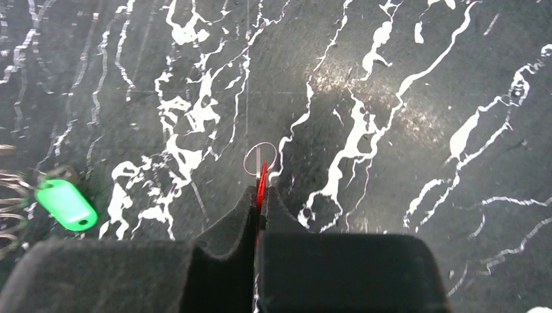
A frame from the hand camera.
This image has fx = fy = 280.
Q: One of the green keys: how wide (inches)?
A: Roughly 1.1in.
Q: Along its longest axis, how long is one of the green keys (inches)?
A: I make the green keys about 1.9in.
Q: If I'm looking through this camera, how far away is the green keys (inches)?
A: I'd estimate 8.1in.
